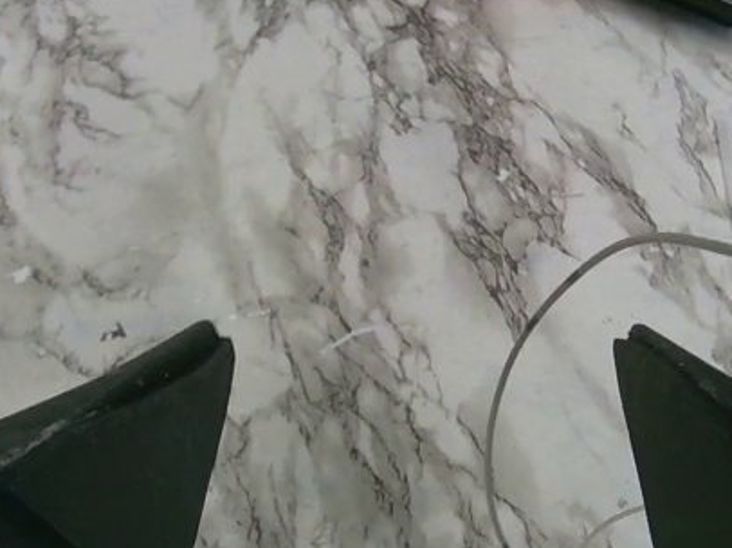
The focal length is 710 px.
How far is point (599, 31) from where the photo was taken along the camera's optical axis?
0.421 m

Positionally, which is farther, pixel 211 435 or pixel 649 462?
pixel 211 435

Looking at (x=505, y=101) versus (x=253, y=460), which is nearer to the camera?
(x=253, y=460)

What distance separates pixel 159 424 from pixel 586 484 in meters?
0.224

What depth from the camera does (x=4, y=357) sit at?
28.8cm

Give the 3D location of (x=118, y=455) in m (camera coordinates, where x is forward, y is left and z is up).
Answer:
(0.105, 0.035, -0.026)

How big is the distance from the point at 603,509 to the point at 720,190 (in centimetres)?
19.8

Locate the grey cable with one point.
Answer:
(494, 419)

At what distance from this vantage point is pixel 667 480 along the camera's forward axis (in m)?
0.112

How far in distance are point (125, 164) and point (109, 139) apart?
16 millimetres

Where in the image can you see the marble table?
(228, 175)

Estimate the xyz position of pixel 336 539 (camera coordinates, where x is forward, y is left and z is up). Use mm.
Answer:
(272, 11, -100)

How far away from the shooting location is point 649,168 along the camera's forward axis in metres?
0.376

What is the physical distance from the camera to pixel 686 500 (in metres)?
0.103

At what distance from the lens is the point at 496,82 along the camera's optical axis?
1.278ft

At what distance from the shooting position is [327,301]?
0.316 meters

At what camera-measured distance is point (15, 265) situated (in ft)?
1.003

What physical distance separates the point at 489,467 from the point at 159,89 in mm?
237

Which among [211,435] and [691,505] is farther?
[211,435]
